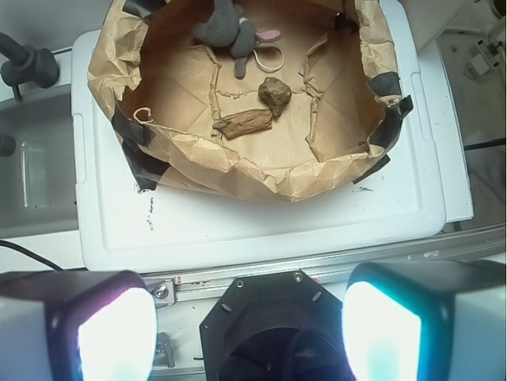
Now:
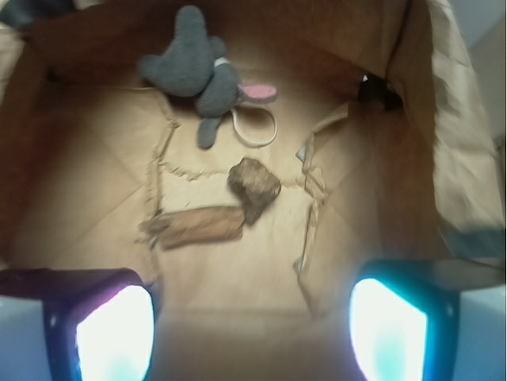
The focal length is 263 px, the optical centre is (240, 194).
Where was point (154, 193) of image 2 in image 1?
[216, 108]
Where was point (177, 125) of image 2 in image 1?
[221, 66]
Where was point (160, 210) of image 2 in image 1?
[221, 118]
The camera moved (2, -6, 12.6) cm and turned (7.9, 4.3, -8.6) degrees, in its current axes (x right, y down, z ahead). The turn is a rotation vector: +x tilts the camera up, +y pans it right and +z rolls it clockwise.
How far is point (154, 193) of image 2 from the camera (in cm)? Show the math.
Same point in image 1: (216, 108)
Lens distortion: small
Without the rotation = (216, 108) rotated by (-7.9, -4.3, 8.6) degrees = (207, 142)
Disparity in x = 207 − 154 = 53 px
Pixels from centre = 207 − 240 = -33 px
Depth = (focal length × move right − pixels from centre × move ahead) / disparity = (263 × 2 − (-33) × 12.6) / 53 = (526 − (-415.8)) / 53 = 941.8 / 53 = 17.8 cm
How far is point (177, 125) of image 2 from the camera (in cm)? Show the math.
Same point in image 1: (221, 66)
Lens distortion: small
Without the rotation = (221, 66) rotated by (-7.9, -4.3, 8.6) degrees = (219, 105)
Disparity in x = 219 − 177 = 42 px
Pixels from centre = 219 − 240 = -21 px
Depth = (focal length × move right − pixels from centre × move ahead) / disparity = (263 × 2 − (-21) × 12.6) / 42 = (526 − (-264.6)) / 42 = 790.6 / 42 = 18.8 cm
